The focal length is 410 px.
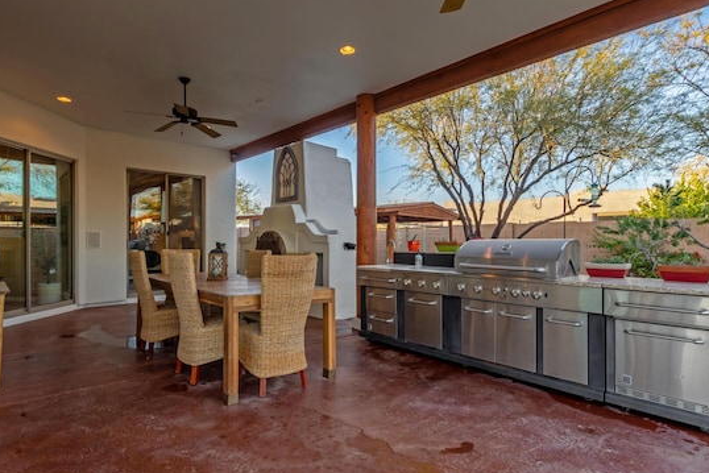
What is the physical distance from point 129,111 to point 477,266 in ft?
16.7

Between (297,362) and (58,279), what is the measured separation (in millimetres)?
5134

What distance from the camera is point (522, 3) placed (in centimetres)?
324

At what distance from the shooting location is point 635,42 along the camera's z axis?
428 centimetres

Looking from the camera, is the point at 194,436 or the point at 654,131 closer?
the point at 194,436

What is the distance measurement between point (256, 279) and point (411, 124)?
11.7 feet

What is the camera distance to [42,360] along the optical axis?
3613 mm

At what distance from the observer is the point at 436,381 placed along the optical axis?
3.30 metres

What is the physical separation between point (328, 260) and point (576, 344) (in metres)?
3.26

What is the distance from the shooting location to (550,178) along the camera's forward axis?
5010mm

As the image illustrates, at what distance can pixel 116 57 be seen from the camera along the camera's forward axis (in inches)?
156

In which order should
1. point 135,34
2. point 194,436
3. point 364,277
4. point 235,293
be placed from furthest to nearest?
point 364,277 > point 135,34 > point 235,293 > point 194,436

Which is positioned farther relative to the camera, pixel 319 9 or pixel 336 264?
pixel 336 264

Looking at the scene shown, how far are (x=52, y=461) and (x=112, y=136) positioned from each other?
6071mm

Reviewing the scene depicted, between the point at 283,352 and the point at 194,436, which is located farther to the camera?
the point at 283,352

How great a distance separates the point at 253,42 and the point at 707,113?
13.1ft

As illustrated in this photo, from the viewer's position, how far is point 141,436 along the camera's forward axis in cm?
226

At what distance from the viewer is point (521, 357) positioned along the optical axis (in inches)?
128

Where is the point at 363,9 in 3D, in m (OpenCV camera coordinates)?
(0.06, -1.81, 3.27)

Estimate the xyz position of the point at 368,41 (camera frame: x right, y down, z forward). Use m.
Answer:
(0.12, -1.80, 3.77)

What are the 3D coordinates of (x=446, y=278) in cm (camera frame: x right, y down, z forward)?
(82, 38, 375)

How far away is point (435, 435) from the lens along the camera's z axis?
2.39 meters

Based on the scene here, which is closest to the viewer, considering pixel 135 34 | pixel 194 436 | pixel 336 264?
pixel 194 436
